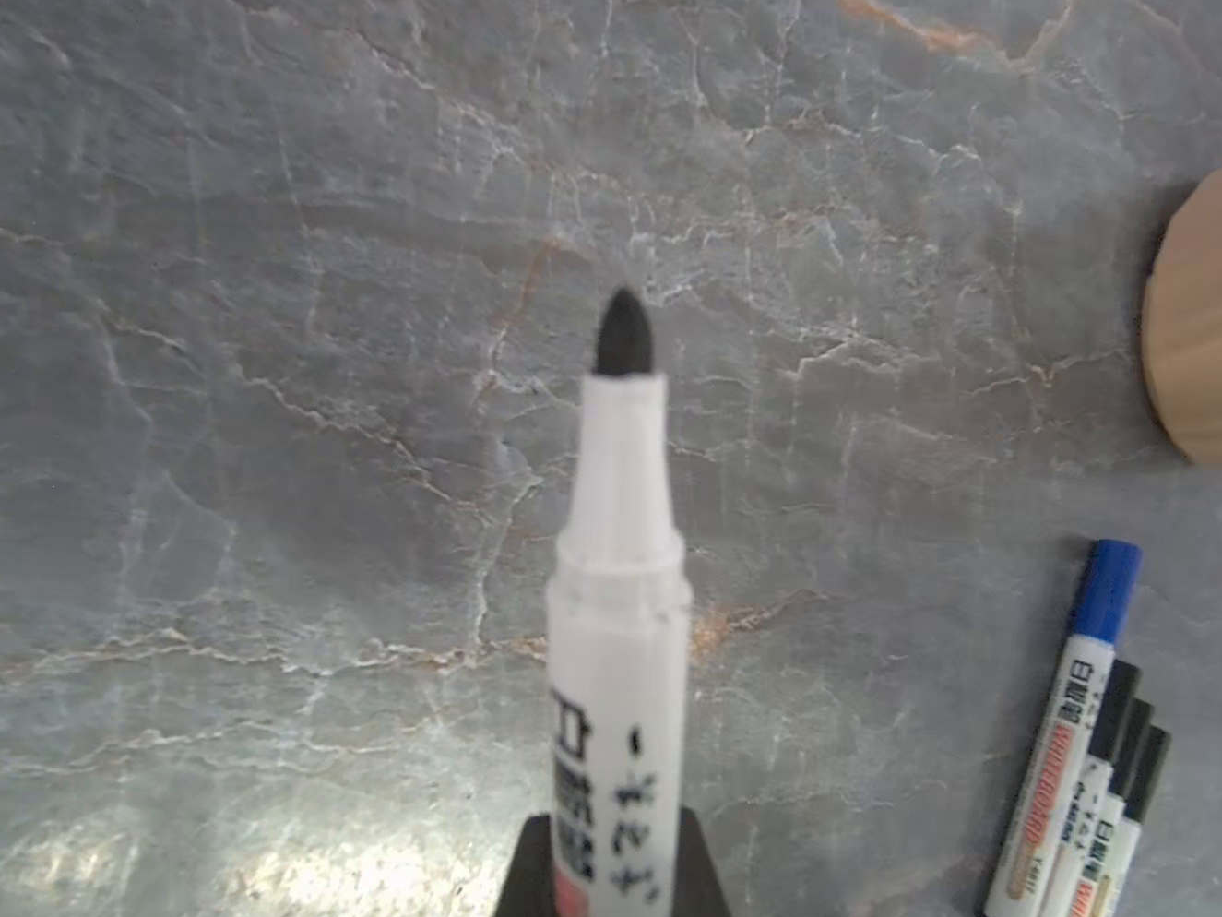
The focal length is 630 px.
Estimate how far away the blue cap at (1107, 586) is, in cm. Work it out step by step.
True size ≈ 3.3 cm
Opposite edges: (1094, 637), (1120, 541)
Apparent size = √((1120 − 1094)² + (637 − 541)²) = 99 px
Distance = focal length × true size / apparent size = 630 × 3.3 / 99 = 21.0 cm
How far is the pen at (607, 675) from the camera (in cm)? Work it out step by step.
True size ≈ 1.2 cm
Opposite edges: (549, 675), (685, 675)
Apparent size = 685 − 549 = 136 px
Distance = focal length × true size / apparent size = 630 × 1.2 / 136 = 5.6 cm
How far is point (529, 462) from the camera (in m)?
0.149
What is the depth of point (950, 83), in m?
0.187
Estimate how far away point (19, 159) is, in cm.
11.1
